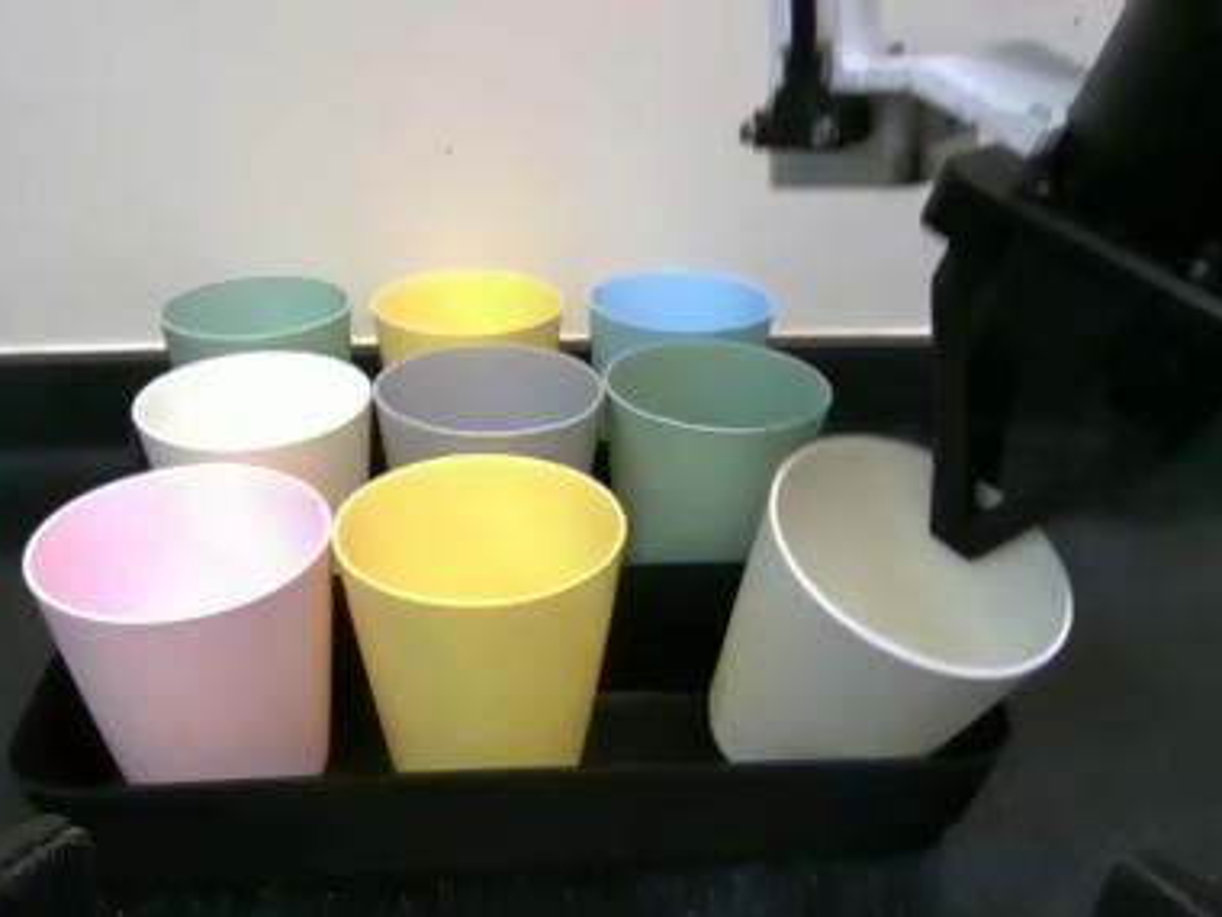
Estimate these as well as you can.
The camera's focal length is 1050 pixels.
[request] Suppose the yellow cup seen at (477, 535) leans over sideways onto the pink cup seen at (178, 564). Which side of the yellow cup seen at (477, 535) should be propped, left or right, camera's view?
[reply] left
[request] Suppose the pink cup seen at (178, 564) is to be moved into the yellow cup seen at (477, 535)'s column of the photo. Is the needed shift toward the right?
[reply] yes
